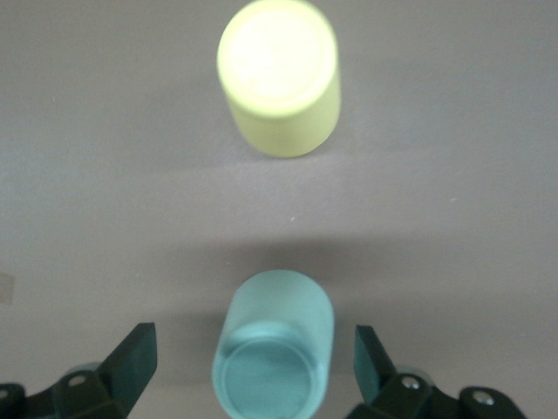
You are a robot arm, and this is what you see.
Tell me which of the spot at (x=287, y=328) and the spot at (x=421, y=172) is more distant from the lens.
Answer: spot at (x=421, y=172)
Please determine how far apart the spot at (x=261, y=206) and the spot at (x=466, y=243) are. Measure in centimeters. Number only.
Answer: 14.4
What distance separates the spot at (x=466, y=243) from the camera (centimeters)? Number only.
Answer: 23.1
Quick check: how far is the spot at (x=287, y=328) from the spot at (x=391, y=326) (centimeters)? Number only.
Answer: 11.1
Please report the distance between the lens and the spot at (x=447, y=48). Measure in centimeters. Number only.
Answer: 22.9
Has the spot at (x=391, y=326) got more than 10 centimeters of space between it and the camera?
Answer: Yes
